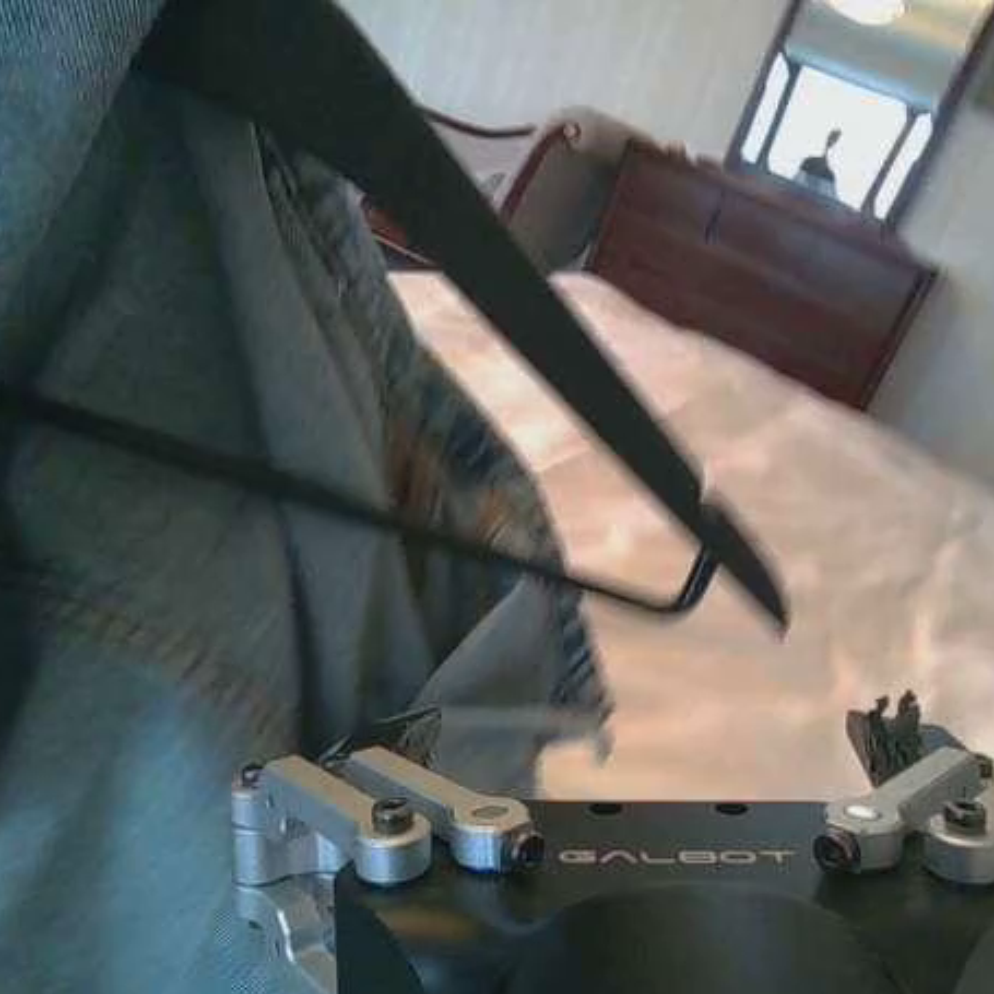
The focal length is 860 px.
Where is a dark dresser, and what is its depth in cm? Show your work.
Position in the image: (763, 267)
Opposite edges: (612, 195), (904, 334)
Size in pixels = √((904 - 612)² + (334 - 195)²) = 323 px
True size ≈ 112.1 cm
Depth = focal length · true size / size in pixels = 860 · 112.1 / 323 = 298.5 cm
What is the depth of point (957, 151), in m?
2.978
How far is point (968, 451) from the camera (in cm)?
323.4
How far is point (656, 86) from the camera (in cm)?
330.5
